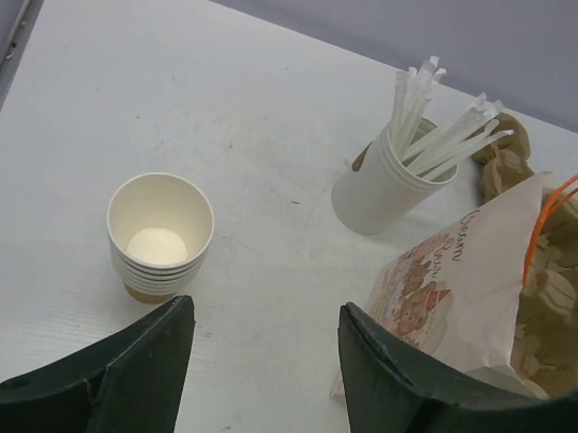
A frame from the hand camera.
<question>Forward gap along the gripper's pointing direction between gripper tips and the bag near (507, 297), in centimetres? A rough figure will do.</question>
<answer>10 cm ahead.</answer>
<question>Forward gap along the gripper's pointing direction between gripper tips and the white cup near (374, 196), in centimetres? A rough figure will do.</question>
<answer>34 cm ahead.</answer>
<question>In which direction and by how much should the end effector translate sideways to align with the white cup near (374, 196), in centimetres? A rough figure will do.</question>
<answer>13 cm to the right, approximately.</answer>
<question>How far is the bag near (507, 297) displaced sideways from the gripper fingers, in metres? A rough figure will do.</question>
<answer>Estimate: 0.18 m to the right.</answer>
